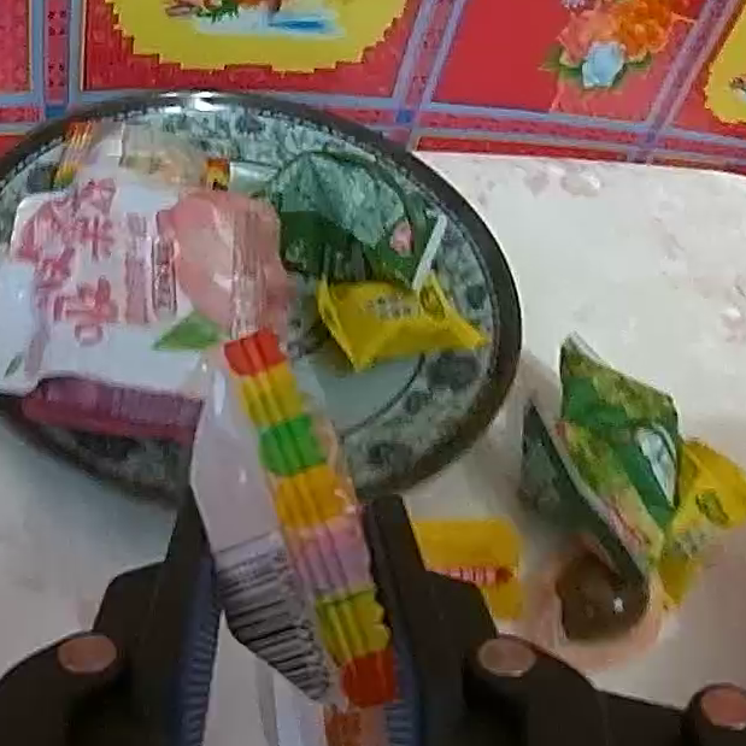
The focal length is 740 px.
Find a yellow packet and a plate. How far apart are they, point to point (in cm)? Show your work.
Yellow packet: pixel (373, 319), depth ≈ 20.9 cm
Plate: pixel (406, 417), depth ≈ 20.2 cm
Gap in the image plane ≈ 2.8 cm
Depth gap = 20.9 − 20.2 = 0.7 cm
Distance = √(gap in the image plane² + depth gap²) = √(2.8² + 0.7²) = 2.9 cm
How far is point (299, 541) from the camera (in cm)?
9.8
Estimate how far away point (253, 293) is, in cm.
18.4
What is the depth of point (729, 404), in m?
0.238
